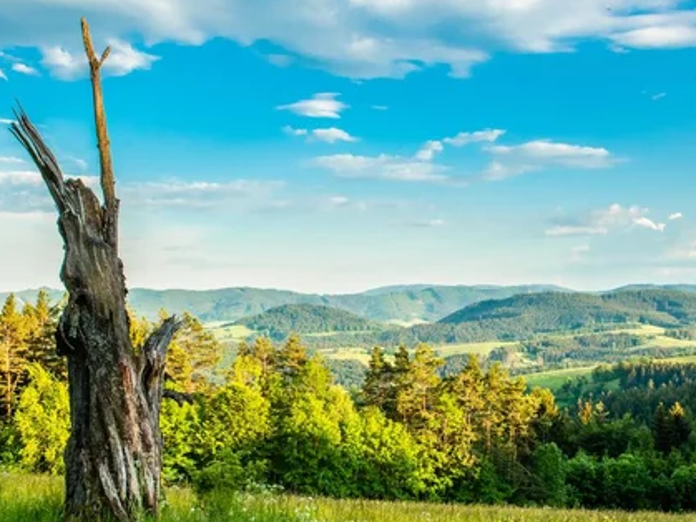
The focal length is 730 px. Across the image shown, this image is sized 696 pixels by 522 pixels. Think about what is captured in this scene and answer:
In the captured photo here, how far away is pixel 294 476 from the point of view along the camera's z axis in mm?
52708

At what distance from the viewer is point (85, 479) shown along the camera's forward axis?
887 cm

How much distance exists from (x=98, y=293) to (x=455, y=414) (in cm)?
5683

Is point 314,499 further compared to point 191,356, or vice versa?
point 191,356

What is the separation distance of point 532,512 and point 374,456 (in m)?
41.9

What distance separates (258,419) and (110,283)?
4540 centimetres

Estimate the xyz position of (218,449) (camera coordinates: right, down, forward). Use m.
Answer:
(-9.25, 13.50, 52.66)

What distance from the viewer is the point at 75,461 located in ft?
29.5

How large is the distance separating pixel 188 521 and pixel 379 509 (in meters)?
4.26

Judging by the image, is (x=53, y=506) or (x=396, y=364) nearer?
(x=53, y=506)

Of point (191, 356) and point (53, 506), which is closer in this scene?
point (53, 506)

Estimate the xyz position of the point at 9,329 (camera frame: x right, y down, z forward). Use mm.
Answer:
(-24650, 5036, 53878)

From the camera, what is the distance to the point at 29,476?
60.8 feet

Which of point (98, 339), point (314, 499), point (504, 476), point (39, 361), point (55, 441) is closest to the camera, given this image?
point (98, 339)

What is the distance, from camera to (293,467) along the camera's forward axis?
5312 cm

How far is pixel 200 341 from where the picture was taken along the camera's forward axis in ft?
198

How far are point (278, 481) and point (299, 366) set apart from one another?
9756 mm

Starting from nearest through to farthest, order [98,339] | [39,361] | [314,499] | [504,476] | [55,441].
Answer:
[98,339], [314,499], [55,441], [39,361], [504,476]

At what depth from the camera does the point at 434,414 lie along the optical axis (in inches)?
2470

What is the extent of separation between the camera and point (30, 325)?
57.2 meters

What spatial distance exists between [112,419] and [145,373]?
2.74 ft

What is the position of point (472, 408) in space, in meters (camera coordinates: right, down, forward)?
(11.70, 13.80, 68.50)

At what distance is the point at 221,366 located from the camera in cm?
6327
